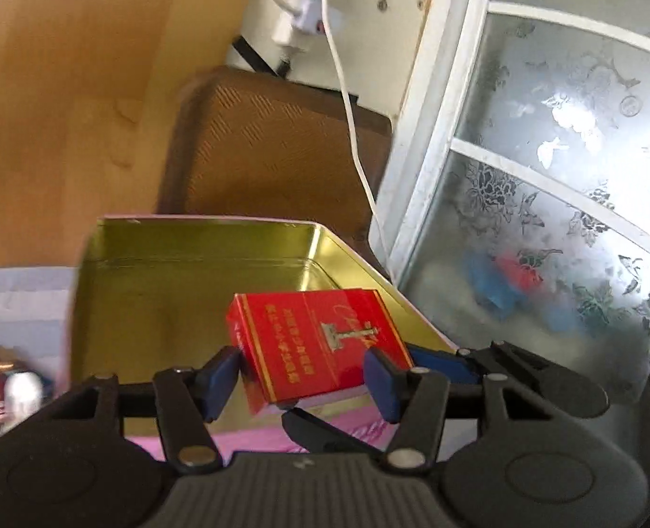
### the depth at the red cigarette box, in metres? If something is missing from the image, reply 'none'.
0.136

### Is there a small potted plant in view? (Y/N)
N

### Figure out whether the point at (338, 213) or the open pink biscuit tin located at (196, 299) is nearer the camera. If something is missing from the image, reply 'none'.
open pink biscuit tin located at (196, 299)

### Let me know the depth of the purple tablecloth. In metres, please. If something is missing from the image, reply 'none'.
none

